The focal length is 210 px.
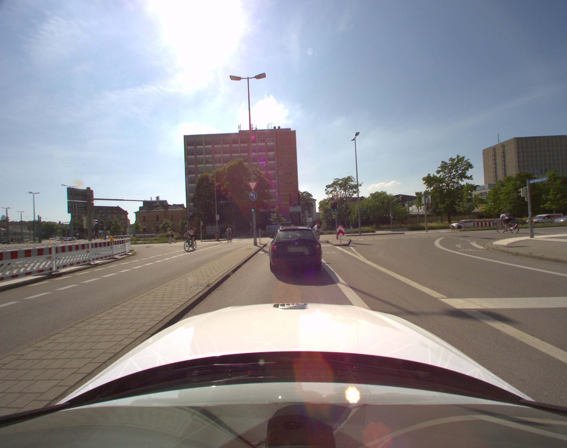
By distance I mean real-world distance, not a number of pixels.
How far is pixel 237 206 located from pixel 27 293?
4718 centimetres

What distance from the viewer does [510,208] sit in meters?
48.1

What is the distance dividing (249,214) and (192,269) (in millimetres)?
46724

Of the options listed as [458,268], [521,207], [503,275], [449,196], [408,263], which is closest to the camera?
[503,275]

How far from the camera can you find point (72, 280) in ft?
23.8

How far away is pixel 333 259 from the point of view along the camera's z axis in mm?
9019

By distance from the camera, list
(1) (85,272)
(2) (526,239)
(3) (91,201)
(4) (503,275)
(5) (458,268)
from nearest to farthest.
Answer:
(4) (503,275), (5) (458,268), (1) (85,272), (2) (526,239), (3) (91,201)

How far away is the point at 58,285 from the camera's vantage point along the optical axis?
21.9ft

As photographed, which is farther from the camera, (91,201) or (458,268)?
(91,201)

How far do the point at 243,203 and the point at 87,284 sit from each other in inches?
1843

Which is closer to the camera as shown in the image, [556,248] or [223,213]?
[556,248]

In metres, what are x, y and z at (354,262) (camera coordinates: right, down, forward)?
(2.61, 1.53, 8.24)

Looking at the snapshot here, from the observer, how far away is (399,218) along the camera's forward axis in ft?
150

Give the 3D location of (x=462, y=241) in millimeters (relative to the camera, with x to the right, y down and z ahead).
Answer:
(11240, 1203, 13622)

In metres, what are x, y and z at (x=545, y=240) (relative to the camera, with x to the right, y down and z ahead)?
(14.02, 0.94, 11.51)

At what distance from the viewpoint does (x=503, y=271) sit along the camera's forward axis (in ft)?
20.5

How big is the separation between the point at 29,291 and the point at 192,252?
26.4 feet

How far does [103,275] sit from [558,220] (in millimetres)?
45515

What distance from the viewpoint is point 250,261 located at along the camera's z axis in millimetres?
8868

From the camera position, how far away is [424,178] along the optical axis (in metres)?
48.8

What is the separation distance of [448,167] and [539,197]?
1849 cm

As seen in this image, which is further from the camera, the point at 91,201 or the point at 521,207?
the point at 521,207

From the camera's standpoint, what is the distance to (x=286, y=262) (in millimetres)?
6329
